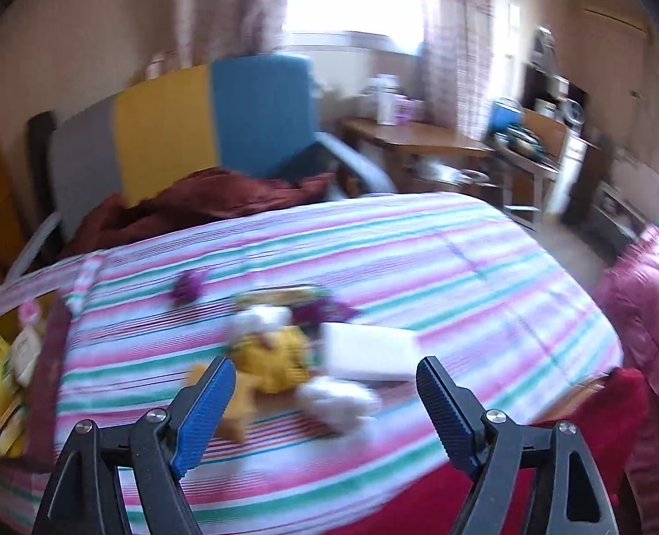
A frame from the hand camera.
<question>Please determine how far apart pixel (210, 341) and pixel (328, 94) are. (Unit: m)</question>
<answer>roughly 1.266 m</answer>
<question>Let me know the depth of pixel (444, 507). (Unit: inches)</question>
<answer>roughly 5.8 in</answer>
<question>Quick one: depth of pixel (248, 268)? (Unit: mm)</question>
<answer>roughly 401 mm</answer>
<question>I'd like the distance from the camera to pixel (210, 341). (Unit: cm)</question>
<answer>roughly 29.9 cm</answer>
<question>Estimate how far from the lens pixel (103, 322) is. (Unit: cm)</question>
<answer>roughly 30.3 cm</answer>
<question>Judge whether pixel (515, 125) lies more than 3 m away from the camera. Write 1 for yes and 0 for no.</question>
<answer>0</answer>
